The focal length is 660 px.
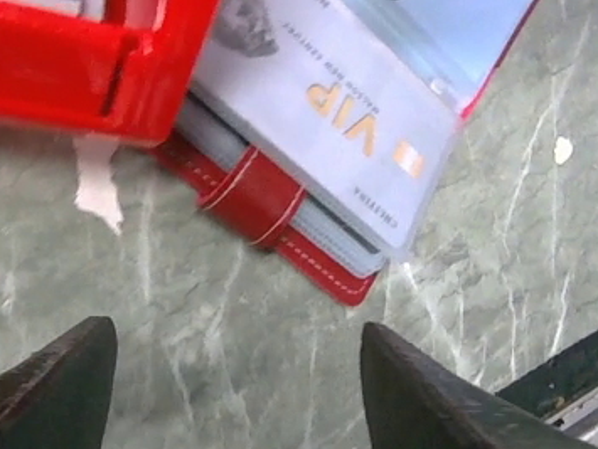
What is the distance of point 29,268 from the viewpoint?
0.17 meters

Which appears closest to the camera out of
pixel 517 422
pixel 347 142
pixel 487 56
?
pixel 517 422

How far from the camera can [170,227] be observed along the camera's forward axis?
0.18 m

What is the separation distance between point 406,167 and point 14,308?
12.0cm

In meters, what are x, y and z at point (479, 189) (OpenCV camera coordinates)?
(0.063, -0.012, 0.240)

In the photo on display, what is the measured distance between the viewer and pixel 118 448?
177 millimetres

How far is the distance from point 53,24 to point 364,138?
0.321ft

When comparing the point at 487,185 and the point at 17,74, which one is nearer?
the point at 17,74

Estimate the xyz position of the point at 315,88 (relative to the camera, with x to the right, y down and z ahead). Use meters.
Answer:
(0.004, -0.039, 0.190)

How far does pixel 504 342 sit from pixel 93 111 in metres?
0.17

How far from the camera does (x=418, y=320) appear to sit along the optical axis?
0.743 ft

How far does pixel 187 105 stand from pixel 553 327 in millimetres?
166

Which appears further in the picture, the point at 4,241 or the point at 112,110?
the point at 4,241

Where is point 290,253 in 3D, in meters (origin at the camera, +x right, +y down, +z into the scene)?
(-0.003, 0.009, 0.198)

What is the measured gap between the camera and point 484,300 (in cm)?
24.0

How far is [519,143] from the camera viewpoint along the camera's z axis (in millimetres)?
250

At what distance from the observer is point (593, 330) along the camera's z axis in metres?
0.27

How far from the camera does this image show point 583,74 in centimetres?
26.6

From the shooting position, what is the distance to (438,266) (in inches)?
9.09

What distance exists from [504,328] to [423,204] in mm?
70

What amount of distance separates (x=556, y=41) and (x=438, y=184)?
0.08 metres

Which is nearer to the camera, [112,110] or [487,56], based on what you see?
[112,110]

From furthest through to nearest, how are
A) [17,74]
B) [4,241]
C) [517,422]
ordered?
[4,241] > [17,74] > [517,422]
